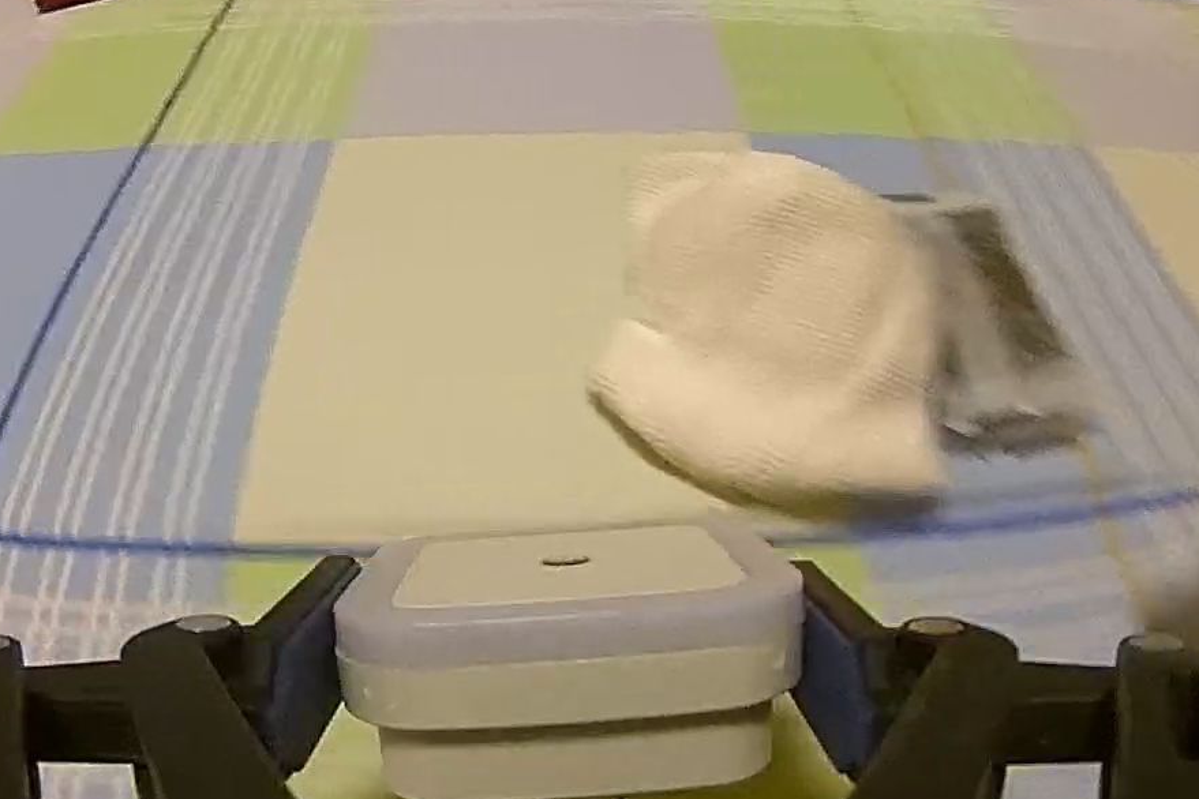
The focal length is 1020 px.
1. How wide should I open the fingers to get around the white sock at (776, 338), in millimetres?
79 millimetres.
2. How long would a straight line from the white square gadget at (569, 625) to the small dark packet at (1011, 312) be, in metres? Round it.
0.19 metres.
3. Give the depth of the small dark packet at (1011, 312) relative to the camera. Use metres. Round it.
0.26 metres.
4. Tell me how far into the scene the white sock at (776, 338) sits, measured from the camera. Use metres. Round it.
0.23 metres.
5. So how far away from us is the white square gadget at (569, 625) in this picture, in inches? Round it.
5 inches.
